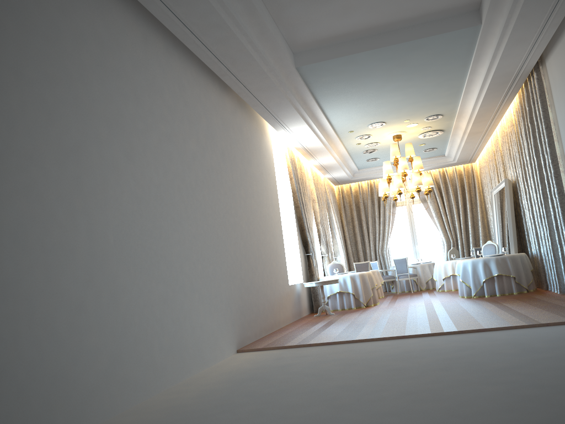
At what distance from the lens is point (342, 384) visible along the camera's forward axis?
429cm

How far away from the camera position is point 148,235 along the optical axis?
5145 millimetres

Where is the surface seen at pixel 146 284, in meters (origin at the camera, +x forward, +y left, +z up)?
(4.96, 1.38, -0.74)

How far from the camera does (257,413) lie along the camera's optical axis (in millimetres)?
3703

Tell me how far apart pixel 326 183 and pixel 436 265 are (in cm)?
460

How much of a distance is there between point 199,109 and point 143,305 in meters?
3.26

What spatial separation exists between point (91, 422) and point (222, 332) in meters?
2.83

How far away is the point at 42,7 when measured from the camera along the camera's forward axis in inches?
160

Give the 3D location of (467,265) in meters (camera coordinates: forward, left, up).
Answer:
(10.93, -4.14, -1.20)

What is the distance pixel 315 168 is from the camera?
15264mm

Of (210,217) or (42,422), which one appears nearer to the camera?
(42,422)

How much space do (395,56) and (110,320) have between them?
619cm

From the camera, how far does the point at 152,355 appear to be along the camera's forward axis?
4859 millimetres

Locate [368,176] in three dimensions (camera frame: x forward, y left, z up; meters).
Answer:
(17.27, -3.03, 1.26)

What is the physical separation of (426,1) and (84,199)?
548 centimetres

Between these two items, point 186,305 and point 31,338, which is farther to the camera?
point 186,305

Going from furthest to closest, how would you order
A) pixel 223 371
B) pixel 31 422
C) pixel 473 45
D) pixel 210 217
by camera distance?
1. pixel 473 45
2. pixel 210 217
3. pixel 223 371
4. pixel 31 422

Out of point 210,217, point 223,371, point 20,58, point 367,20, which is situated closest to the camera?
point 20,58

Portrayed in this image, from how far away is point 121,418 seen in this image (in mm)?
4043

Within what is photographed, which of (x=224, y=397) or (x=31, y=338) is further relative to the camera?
(x=224, y=397)

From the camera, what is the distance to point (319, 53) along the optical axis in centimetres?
797

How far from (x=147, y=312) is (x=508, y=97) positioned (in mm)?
8716

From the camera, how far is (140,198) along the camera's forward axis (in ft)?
16.8
